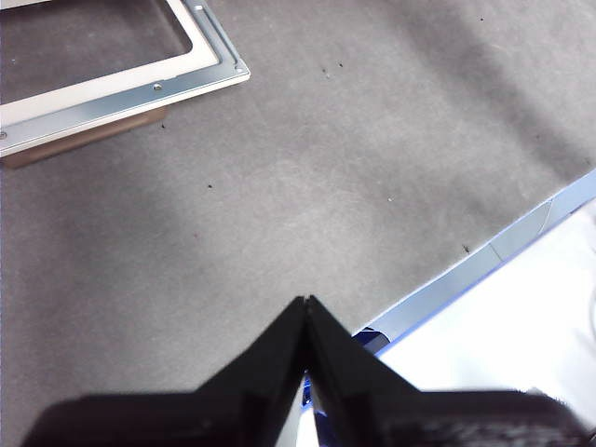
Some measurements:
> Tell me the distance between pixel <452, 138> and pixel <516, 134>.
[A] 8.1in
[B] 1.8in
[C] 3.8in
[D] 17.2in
C
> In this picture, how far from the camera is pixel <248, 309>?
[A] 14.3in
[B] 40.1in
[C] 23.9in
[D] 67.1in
A
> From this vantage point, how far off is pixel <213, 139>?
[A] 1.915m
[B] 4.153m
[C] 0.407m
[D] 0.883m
C
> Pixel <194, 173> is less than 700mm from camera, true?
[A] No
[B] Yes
B
